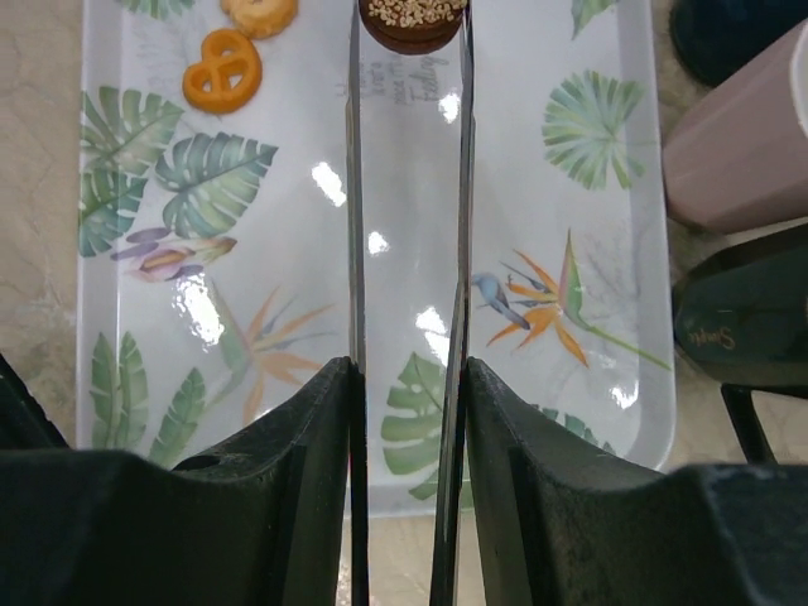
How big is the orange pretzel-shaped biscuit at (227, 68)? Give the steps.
True size ≈ 4.6 cm
Endpoints: (203, 110), (246, 37)
Apparent size = sqrt((246 - 203)^2 + (110 - 37)^2) = 85 px
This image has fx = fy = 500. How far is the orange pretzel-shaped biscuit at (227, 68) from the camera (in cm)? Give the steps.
Depth = focal length * true size / apparent size = 500 * 4.6 / 85 = 27.1 cm
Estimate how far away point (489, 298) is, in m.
0.27
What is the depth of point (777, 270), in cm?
19.6
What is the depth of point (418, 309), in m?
0.27
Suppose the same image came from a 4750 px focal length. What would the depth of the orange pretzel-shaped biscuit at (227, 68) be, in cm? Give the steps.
Depth = focal length * true size / apparent size = 4750 * 4.6 / 85 = 257.1 cm
